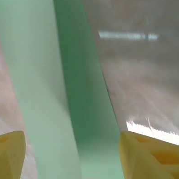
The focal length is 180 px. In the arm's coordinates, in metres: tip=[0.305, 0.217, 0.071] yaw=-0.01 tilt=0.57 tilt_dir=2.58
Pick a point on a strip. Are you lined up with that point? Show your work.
Strip: pixel (39, 74)
Spot straight below the gripper: (105, 106)
Error right in the image ≈ -0.063 m
Error up in the image ≈ 0.019 m
Image right, in the arm's axes = (cos(yaw), sin(yaw)) = (cos(-0.01), sin(-0.01)) = (1.000, -0.010)
Image up, in the arm's axes = (-sin(yaw), cos(yaw)) = (0.010, 1.000)
Move = error right · image right + error up · image up = -0.063 · (1.000, -0.010) + 0.019 · (0.010, 1.000) = (-0.063, 0.020) m
New position = tip + move = (0.305, 0.217) + (-0.063, 0.020) = (0.242, 0.237) m
Length of the move = √((-0.063)² + 0.020²) = 0.066 m
Lined up (within 0.02 m)? 0.066 ≥ 0.02, so no
